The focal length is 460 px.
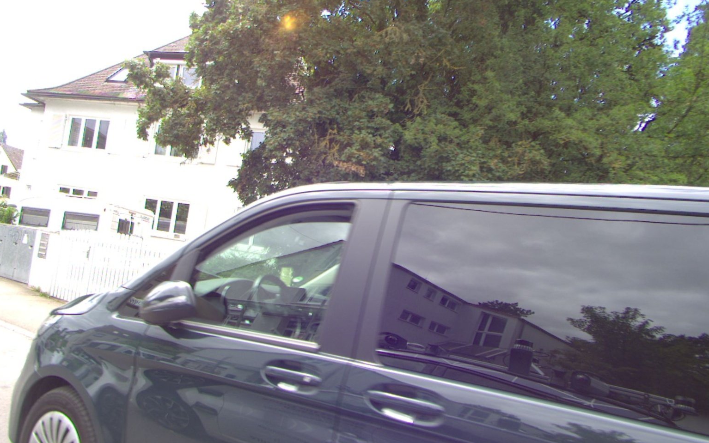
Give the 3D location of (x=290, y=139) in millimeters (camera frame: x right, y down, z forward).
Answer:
(-862, -1033, 6046)

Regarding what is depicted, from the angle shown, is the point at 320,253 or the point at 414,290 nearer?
the point at 414,290

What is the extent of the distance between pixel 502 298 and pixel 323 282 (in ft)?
7.02

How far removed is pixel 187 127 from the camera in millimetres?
7151

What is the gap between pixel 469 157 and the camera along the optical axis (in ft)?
19.4

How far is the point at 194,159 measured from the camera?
7.93 metres

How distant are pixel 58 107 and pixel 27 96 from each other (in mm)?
1226

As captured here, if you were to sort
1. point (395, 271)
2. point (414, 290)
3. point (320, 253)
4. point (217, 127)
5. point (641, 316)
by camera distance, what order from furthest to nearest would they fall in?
point (217, 127), point (320, 253), point (395, 271), point (414, 290), point (641, 316)

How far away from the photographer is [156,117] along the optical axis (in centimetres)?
707

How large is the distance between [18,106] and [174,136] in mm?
18768

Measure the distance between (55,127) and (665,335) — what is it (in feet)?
74.4

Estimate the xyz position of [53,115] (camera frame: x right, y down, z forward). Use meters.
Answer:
(-12.93, -4.38, 19.05)

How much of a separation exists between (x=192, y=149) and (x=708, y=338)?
797 centimetres

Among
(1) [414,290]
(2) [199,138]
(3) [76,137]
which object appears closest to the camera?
(1) [414,290]

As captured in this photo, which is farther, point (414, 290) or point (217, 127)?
point (217, 127)

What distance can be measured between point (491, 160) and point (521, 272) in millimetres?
4865

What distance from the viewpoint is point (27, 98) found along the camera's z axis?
19.1m

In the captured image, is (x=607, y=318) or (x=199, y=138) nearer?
(x=607, y=318)

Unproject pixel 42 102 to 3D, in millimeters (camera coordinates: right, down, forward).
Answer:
(-13809, -5076, 19675)

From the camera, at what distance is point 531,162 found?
628 cm

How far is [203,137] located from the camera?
7820 mm

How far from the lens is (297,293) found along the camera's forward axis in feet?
11.7

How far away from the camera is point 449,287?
4.78ft
